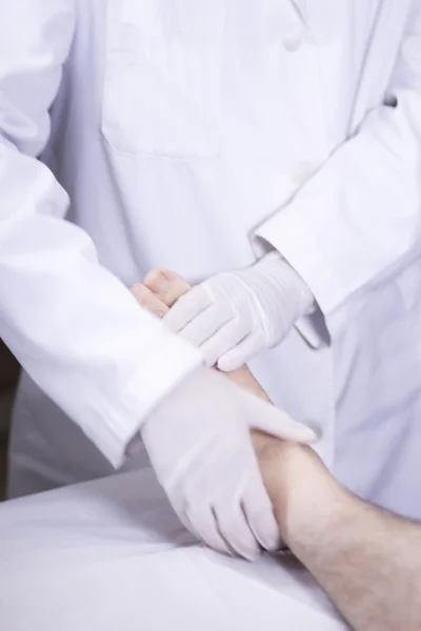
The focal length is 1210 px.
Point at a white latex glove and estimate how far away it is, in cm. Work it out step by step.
Location: (217, 460)
Endpoints: (194, 373), (244, 556)
Span in the image = sqrt((244 - 194)**2 + (556 - 373)**2) = 190 px
Physical span ~ 15.5 cm
Depth = focal length * physical span / span in the image = 1210 * 15.5 / 190 = 98.7 cm
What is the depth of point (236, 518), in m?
0.986
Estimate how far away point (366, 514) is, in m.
0.998
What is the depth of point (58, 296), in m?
0.992
